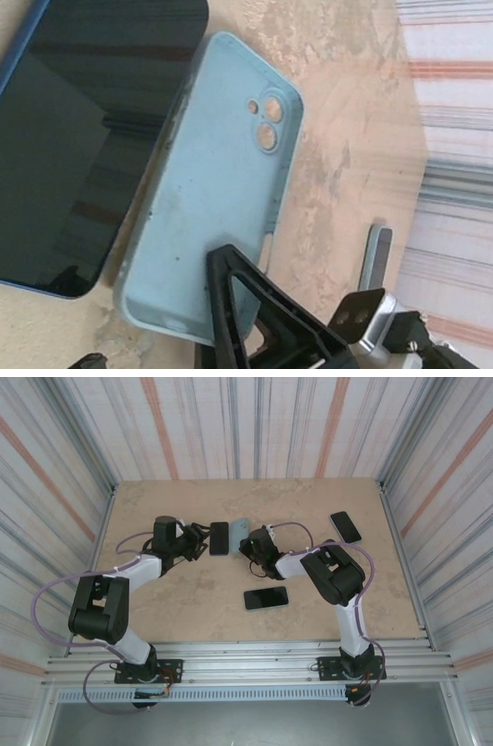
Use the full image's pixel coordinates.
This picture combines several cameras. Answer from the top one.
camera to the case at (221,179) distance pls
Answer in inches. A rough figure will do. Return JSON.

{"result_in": 9}

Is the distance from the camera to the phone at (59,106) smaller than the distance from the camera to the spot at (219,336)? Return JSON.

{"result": true}

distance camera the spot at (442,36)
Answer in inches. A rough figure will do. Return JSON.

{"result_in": 21}

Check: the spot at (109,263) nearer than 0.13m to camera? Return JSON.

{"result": false}

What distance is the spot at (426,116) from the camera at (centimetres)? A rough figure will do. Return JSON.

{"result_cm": 70}

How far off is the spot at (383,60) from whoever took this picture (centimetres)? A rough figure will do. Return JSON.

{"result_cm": 50}

